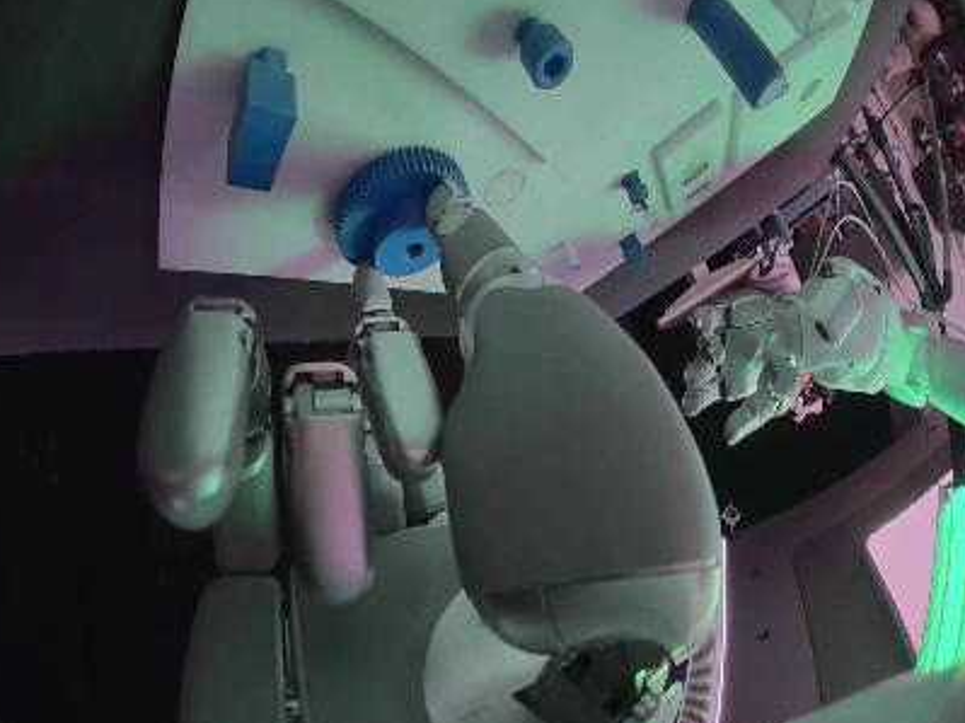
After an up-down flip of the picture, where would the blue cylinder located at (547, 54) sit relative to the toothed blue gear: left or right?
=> Right
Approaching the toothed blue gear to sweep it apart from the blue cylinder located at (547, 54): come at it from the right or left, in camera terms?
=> Right
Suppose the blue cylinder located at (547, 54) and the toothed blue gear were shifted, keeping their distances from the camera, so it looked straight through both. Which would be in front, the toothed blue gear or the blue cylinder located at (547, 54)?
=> The blue cylinder
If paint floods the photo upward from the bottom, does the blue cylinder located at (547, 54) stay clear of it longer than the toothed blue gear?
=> Yes
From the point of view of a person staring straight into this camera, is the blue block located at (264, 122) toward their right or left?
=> Right
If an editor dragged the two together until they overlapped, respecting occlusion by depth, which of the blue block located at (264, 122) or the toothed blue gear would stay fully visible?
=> The blue block
